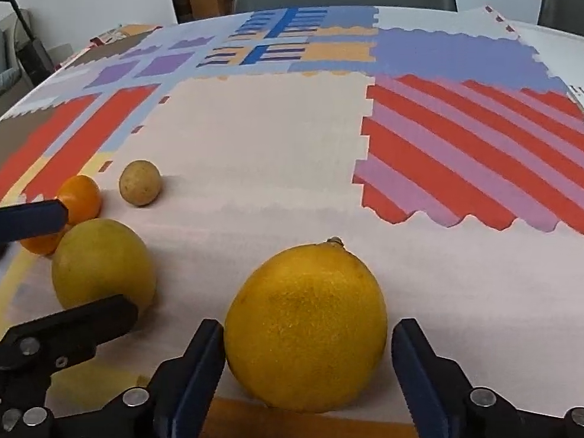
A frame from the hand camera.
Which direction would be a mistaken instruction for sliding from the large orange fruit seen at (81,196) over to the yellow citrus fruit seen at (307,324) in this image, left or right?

left

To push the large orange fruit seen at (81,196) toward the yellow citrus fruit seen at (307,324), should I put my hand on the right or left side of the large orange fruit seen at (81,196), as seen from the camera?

left

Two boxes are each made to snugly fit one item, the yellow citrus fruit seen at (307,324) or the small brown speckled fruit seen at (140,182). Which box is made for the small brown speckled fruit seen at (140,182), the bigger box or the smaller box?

the smaller box

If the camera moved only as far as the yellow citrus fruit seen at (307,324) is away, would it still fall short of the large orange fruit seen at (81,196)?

yes

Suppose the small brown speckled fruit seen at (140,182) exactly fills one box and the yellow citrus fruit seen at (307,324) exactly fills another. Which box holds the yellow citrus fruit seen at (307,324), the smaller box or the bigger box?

the bigger box

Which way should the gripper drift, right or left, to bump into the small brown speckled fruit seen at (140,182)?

left

